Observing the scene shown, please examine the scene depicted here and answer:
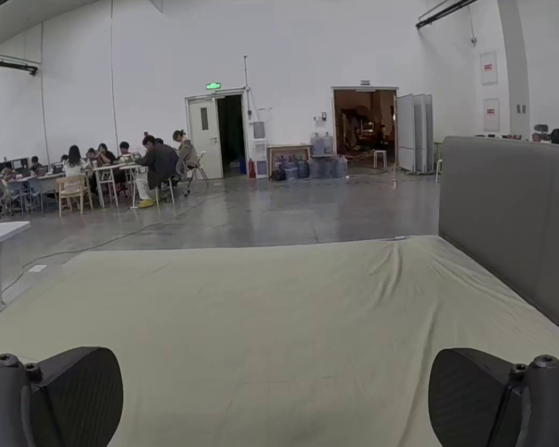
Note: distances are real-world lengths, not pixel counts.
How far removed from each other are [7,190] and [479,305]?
25.892 ft

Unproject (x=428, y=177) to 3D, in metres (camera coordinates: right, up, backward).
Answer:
(3.206, 0.950, -5.932)

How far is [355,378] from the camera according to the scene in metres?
0.631

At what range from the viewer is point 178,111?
6596mm

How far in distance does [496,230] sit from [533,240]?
0.698 ft

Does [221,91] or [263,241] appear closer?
[263,241]

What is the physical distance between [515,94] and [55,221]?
1000.6cm

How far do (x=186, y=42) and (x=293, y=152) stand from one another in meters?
3.732

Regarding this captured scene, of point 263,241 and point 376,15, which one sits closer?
point 263,241

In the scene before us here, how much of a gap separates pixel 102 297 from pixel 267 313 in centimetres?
65.6

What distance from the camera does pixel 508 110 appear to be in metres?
5.521

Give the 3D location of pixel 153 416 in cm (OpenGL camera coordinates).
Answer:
(-26.7, -42.1, -53.4)

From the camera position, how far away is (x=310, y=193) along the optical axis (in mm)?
5087

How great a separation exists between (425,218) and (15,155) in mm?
10402

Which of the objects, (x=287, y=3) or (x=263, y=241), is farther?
(x=287, y=3)

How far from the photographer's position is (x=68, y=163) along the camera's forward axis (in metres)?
4.369

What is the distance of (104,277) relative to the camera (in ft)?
3.939

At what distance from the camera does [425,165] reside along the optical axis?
6.201m

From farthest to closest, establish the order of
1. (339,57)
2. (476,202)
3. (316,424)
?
(339,57) → (476,202) → (316,424)

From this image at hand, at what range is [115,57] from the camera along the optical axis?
6098mm

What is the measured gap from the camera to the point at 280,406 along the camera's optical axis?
0.572 meters

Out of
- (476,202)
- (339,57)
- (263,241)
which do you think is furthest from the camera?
(339,57)

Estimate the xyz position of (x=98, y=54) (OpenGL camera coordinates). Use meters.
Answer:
(-4.651, 4.296, -6.038)
